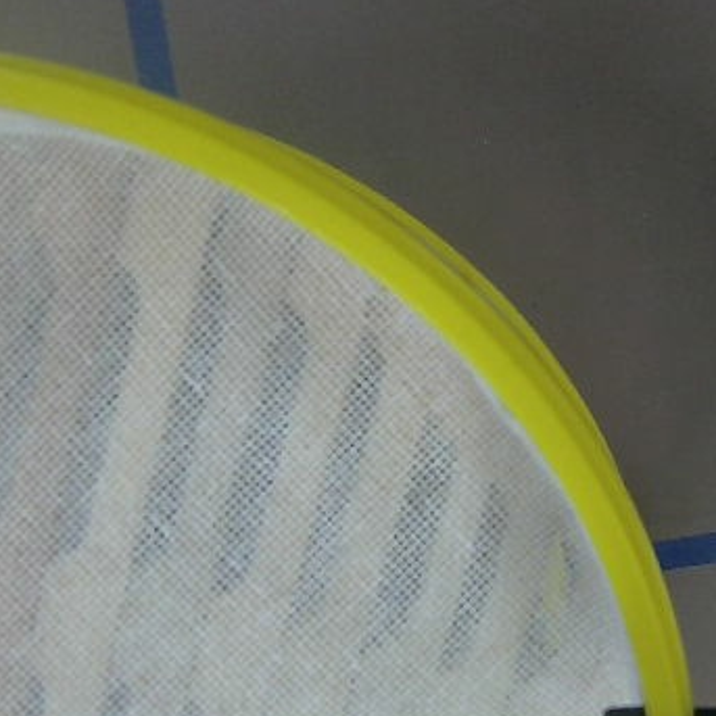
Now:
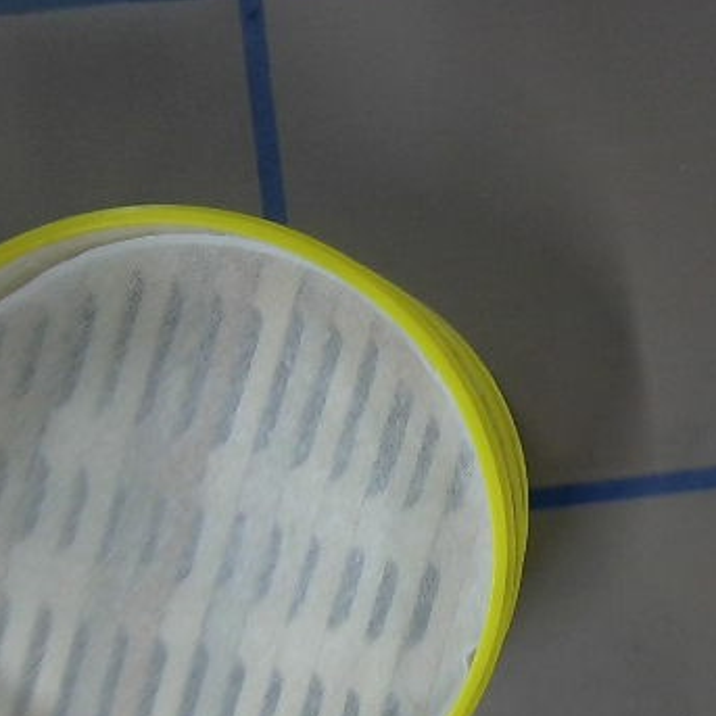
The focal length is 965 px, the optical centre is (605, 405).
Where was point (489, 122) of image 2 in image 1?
[485, 29]
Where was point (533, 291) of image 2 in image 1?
[554, 280]
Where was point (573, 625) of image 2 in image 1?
out of view
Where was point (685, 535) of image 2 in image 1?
out of view
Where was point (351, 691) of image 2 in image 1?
out of view
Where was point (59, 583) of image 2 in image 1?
out of view
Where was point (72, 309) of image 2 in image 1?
out of view
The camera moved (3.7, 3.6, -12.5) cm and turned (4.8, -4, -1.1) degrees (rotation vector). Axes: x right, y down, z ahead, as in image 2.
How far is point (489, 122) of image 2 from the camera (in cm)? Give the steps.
Match in image 1: (485, 29)
Lens distortion: small
Corrected for the turn = (485, 29) rotated by (-4.8, 4, 1.1) degrees = (562, 120)
Disparity in x = 562 - 489 = 73 px
Pixels from centre = 562 - 605 = -43 px
Depth = (focal length × move right - pixels from centre × move ahead) / disparity = (965 × 3.7 - (-43) × (-12.5)) / 73 = (3570.5 - 537.5) / 73 = 3033 / 73 = 41.5 cm
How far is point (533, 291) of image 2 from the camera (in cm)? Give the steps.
Match in image 1: (554, 280)
Lens distortion: small
Corrected for the turn = (554, 280) rotated by (-4.8, 4, 1.1) degrees = (623, 361)
Disparity in x = 623 - 533 = 90 px
Pixels from centre = 623 - 605 = 18 px
Depth = (focal length × move right - pixels from centre × move ahead) / disparity = (965 × 3.7 - 18 × (-12.5)) / 90 = (3570.5 - (-225)) / 90 = 3795.5 / 90 = 42.2 cm
